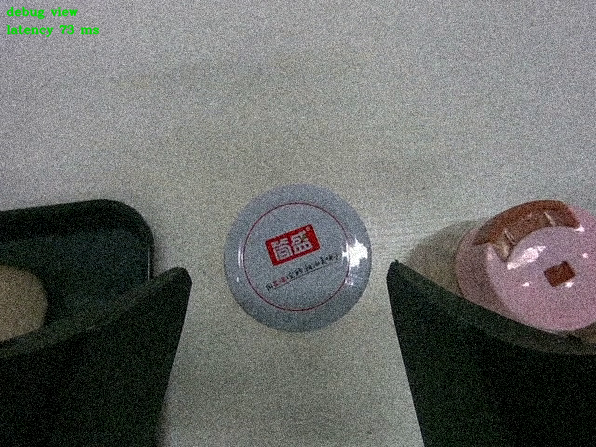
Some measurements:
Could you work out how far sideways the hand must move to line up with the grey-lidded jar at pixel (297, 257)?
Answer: Probably 0.4 centimetres right.
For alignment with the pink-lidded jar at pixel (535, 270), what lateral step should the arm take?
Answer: Roughly 8.8 centimetres right.
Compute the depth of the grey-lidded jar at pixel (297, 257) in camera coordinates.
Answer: Approximately 14.9 centimetres.
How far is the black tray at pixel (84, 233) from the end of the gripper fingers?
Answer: That's about 18.8 centimetres.
